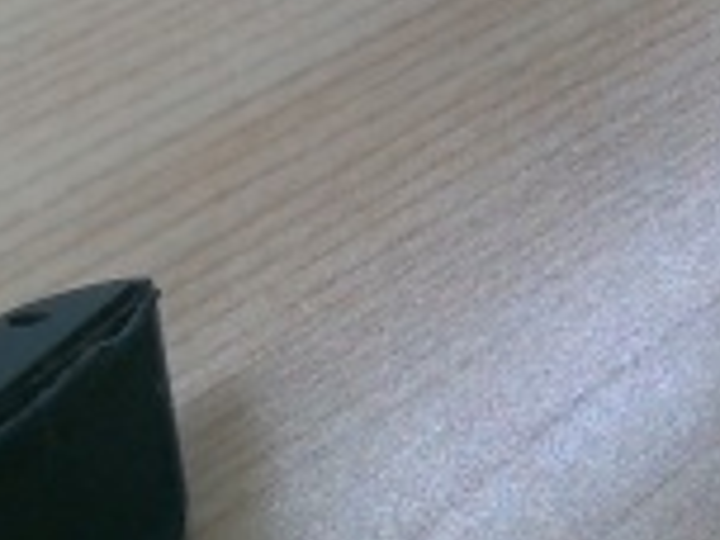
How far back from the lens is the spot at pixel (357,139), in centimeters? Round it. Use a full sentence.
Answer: From where the picture was taken, the spot at pixel (357,139) is about 12 cm away.
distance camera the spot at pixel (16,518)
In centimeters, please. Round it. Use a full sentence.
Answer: From the lens, the spot at pixel (16,518) is about 7 cm away.
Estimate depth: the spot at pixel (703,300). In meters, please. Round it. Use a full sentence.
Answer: The z-distance from the camera to the spot at pixel (703,300) is 0.10 m.
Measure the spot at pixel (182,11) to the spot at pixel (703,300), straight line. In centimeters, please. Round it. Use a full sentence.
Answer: The vector from the spot at pixel (182,11) to the spot at pixel (703,300) has a length of 7 cm.
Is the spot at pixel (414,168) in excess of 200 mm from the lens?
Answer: nope
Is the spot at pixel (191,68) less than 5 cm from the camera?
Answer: nope
